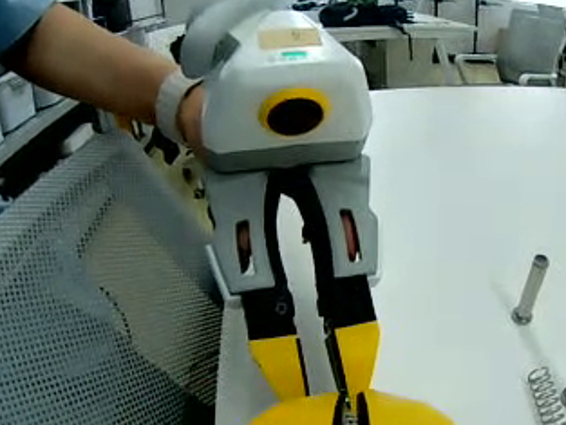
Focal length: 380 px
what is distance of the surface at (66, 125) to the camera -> 70.9 inches or so.
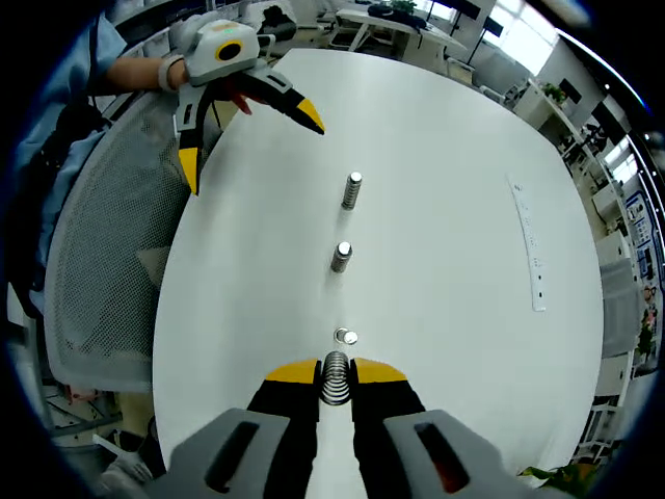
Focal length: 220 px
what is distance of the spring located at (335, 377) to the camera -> 3.9 inches or so.
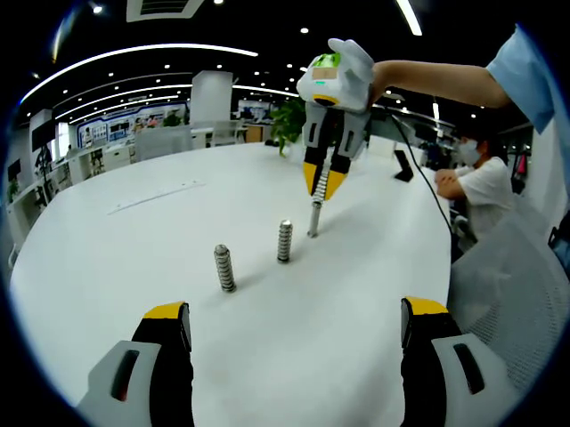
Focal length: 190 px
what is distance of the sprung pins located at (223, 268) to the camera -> 6.8 inches or so.
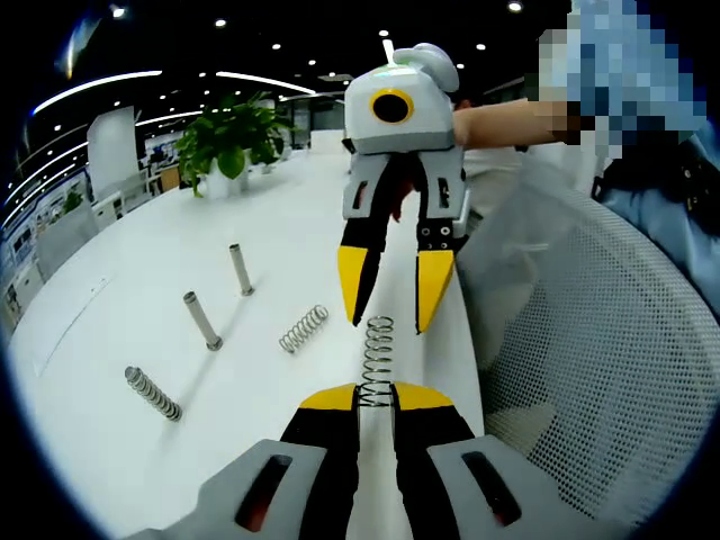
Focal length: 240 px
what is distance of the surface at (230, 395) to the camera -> 5.7 inches or so.
